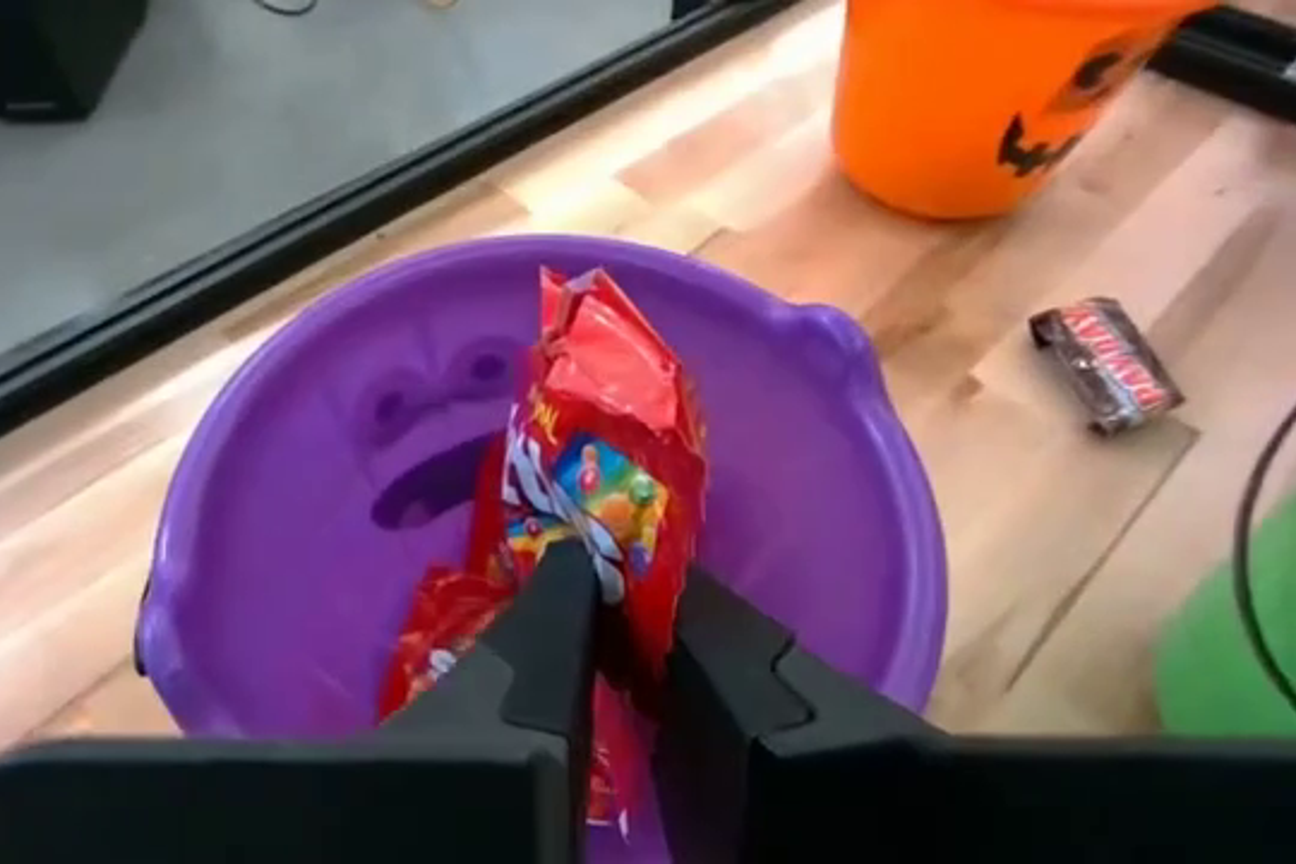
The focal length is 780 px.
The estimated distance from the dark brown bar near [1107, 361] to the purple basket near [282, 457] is 345 millimetres.
